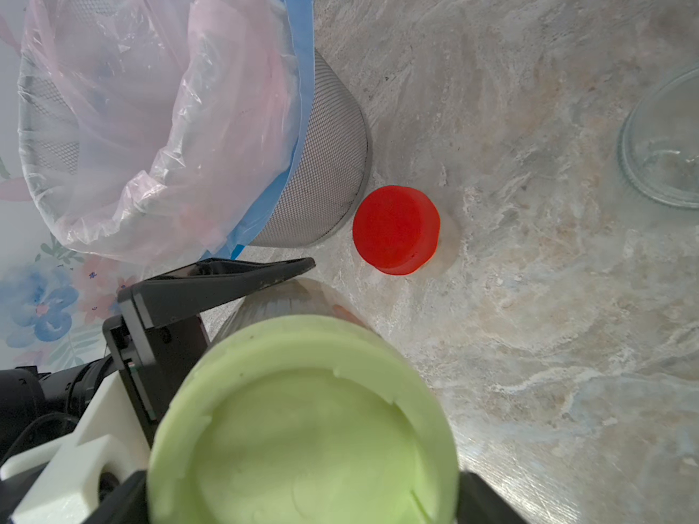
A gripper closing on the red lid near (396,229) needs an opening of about 7.2 centimetres.
